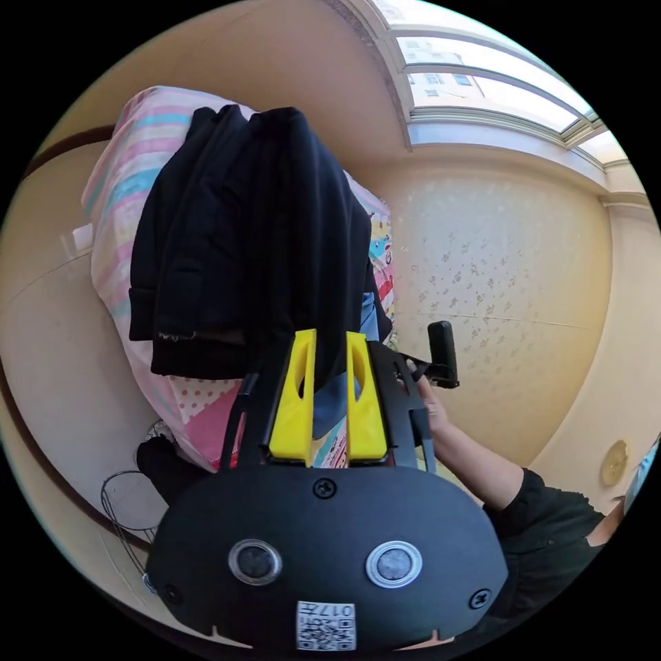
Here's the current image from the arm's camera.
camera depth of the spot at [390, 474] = 48 millimetres
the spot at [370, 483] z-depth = 47 millimetres
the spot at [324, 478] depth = 48 millimetres
